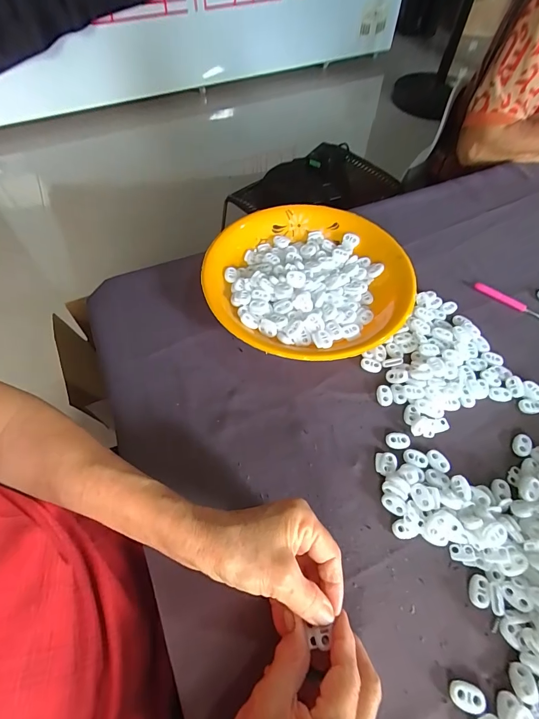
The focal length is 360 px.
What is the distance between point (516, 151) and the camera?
2.051ft

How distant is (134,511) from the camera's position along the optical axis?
24.7 centimetres

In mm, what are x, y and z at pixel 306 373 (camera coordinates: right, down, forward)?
(40, 15, 387)

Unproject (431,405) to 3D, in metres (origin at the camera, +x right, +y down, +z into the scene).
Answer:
(0.163, 0.047, 0.361)

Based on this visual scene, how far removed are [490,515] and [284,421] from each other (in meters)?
0.192

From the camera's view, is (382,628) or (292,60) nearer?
(382,628)

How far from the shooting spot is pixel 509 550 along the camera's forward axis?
0.939 ft

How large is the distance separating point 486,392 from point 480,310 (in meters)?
0.121

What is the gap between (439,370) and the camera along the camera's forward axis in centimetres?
37.7

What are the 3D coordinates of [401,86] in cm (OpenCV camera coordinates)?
(74.2, -154.2, 201.9)

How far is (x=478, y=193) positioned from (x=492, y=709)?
637mm

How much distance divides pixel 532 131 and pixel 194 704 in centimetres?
88.2

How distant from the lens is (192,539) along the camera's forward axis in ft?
0.763

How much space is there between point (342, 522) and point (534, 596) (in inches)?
5.75

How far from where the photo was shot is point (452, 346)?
400mm

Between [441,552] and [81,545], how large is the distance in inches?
11.43

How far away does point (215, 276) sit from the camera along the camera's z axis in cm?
41.6

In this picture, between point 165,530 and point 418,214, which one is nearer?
point 165,530

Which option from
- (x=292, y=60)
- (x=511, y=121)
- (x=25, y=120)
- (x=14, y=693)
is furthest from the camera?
(x=292, y=60)

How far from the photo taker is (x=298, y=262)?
443mm

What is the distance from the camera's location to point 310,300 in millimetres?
403

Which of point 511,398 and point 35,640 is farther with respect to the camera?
point 511,398

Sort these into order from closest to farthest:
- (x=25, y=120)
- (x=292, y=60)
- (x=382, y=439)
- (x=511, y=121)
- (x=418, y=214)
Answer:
(x=382, y=439)
(x=418, y=214)
(x=511, y=121)
(x=25, y=120)
(x=292, y=60)
